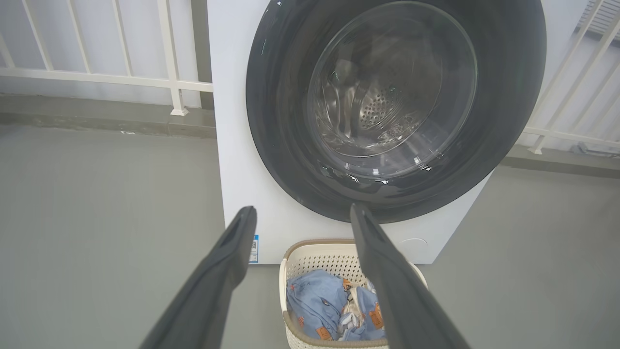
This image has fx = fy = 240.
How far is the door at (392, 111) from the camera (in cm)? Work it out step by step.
Real size ≈ 46.9 cm
Edge pixels: (247, 111), (531, 111)
Size in the image = 531 - 247 = 284 px
Distance = focal length · real size / size in the image = 240 · 46.9 / 284 = 39.6 cm
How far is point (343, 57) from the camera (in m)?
0.398
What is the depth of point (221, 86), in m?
0.365
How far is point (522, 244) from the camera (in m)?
0.850
